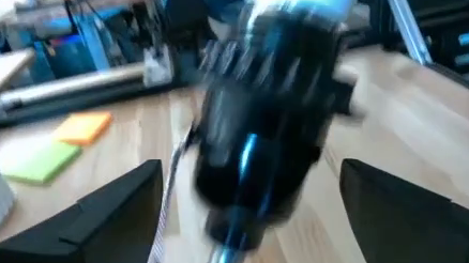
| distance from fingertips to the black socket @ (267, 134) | 0.6in. |
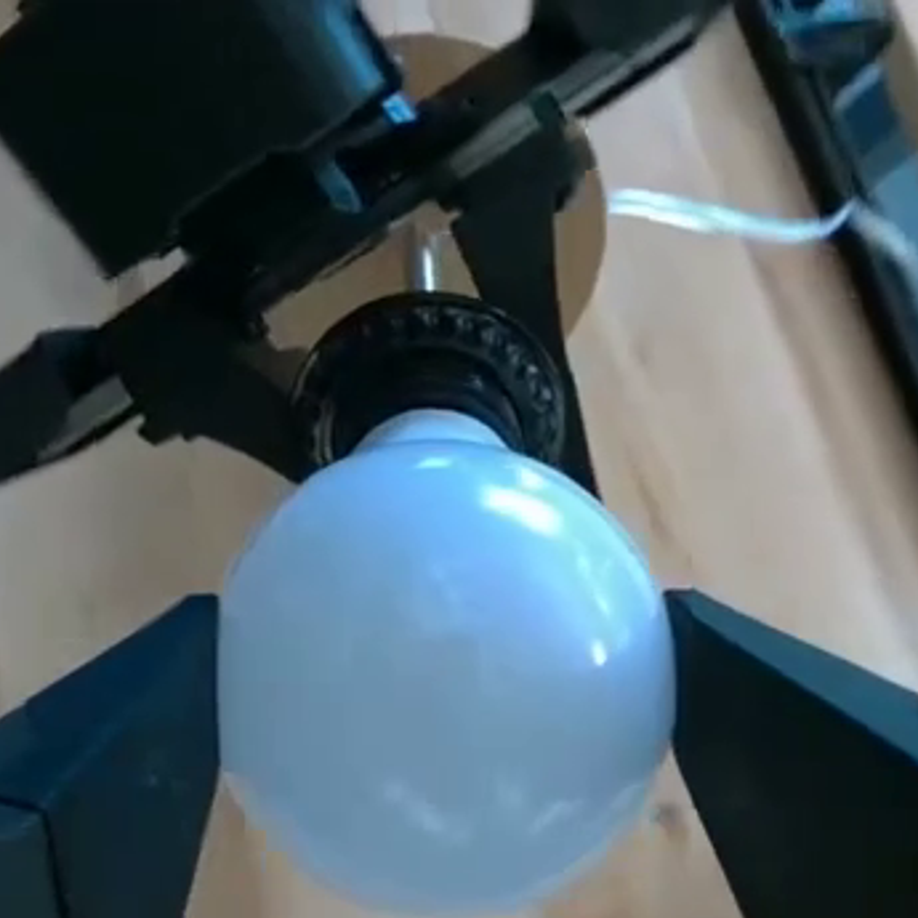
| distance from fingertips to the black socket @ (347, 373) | 2.9in. |
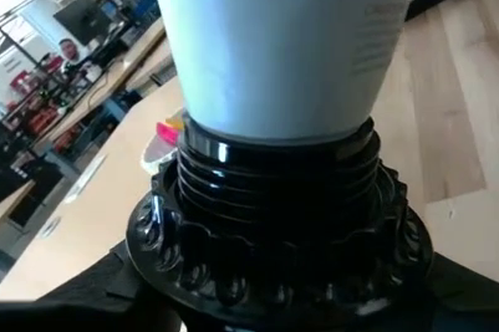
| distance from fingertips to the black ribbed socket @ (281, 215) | 1.6in. |
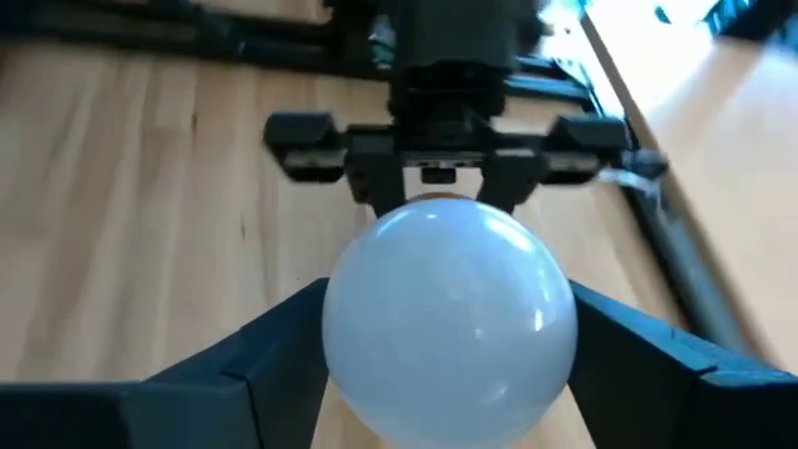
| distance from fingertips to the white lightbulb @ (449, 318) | 1.3in. |
